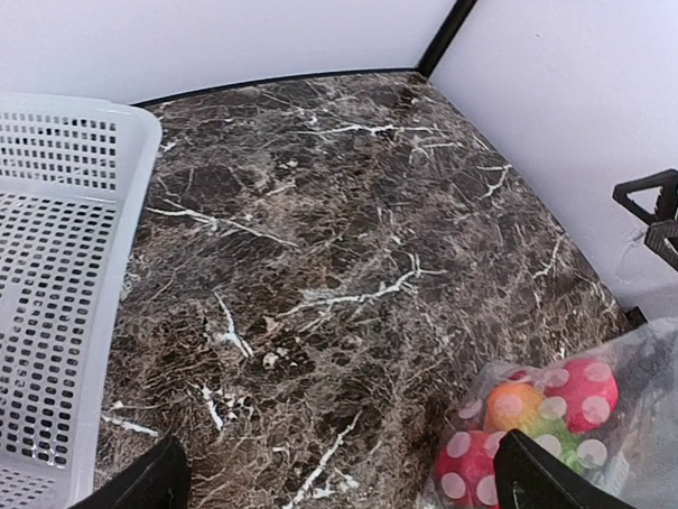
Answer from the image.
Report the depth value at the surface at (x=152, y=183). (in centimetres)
roughly 39.2 centimetres
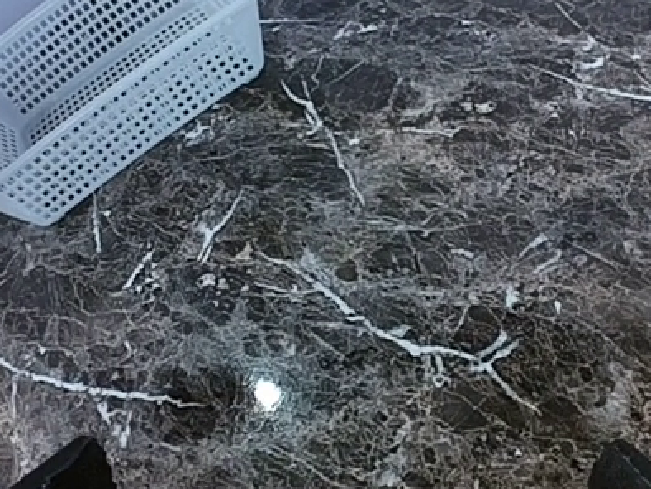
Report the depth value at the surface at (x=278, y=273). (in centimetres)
roughly 41.3 centimetres
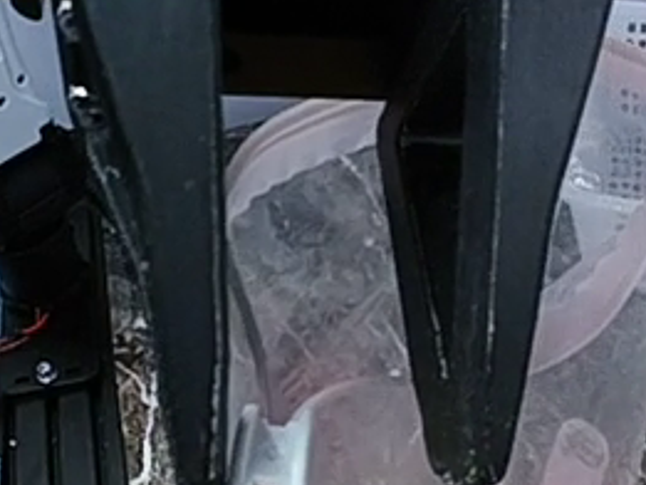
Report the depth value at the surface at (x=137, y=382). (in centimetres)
roughly 53.7 centimetres
